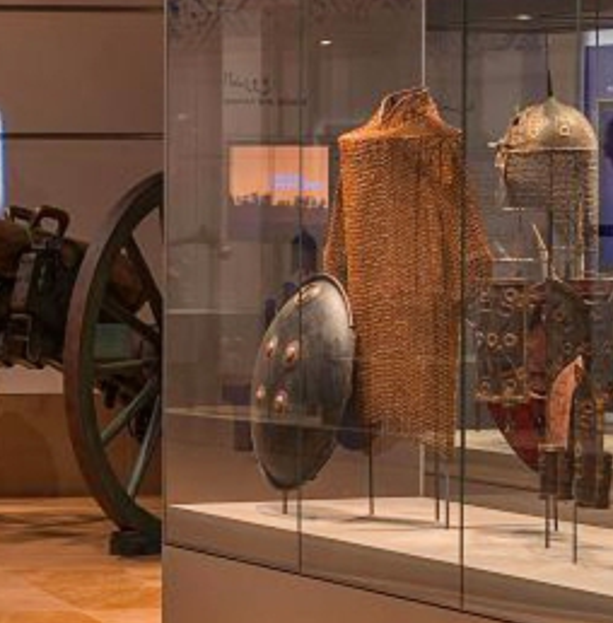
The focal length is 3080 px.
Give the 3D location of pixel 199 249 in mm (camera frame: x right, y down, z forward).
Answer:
(-237, -136, 6786)

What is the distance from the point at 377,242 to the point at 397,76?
1.11 ft

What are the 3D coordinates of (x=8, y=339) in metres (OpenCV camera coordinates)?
(-1.00, 0.09, 10.40)

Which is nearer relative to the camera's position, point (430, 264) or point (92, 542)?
point (430, 264)

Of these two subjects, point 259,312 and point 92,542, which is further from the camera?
point 92,542

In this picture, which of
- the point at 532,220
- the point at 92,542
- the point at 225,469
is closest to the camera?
the point at 532,220

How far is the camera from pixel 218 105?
6.72 meters

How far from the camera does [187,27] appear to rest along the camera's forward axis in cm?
689

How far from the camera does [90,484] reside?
9664 mm

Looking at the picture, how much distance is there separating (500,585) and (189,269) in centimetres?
140

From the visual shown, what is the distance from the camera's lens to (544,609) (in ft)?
18.3

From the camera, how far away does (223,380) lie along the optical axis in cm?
667

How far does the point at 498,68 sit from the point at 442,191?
12.9 inches

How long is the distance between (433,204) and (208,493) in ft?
3.76

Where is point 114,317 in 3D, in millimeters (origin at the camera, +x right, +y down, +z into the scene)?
(-634, 20, 10181)

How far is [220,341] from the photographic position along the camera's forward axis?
21.9ft

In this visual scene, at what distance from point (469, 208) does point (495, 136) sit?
0.19m

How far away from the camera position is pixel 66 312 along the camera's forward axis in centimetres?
1047

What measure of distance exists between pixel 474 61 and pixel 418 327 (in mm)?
557

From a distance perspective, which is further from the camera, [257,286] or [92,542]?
[92,542]

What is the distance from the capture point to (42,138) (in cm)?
1205

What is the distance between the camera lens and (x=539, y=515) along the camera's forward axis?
5.62 meters

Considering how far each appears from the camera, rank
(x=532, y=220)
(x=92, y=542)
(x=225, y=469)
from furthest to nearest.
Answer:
(x=92, y=542) → (x=225, y=469) → (x=532, y=220)
